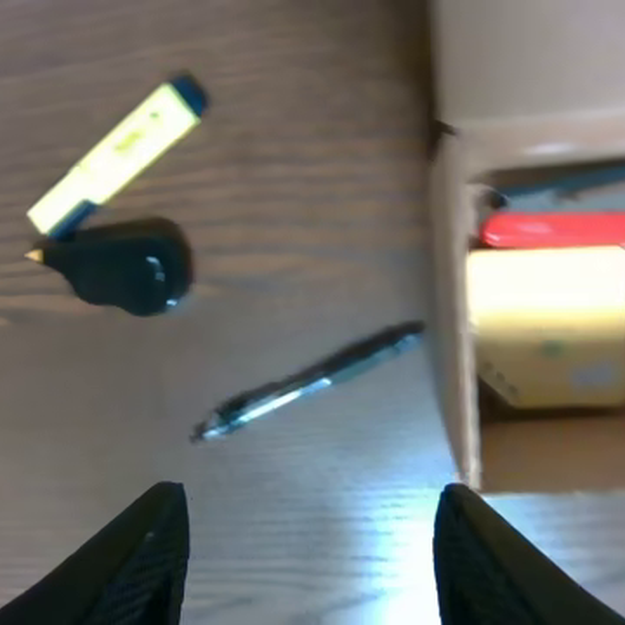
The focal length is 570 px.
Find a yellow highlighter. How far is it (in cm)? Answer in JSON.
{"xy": [117, 155], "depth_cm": 30.4}
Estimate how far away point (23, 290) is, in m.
0.334
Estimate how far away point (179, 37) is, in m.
0.308
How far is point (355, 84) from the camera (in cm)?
29.8
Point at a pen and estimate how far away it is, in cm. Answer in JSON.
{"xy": [306, 382], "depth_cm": 31.4}
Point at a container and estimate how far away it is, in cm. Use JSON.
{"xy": [580, 70], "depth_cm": 19.7}
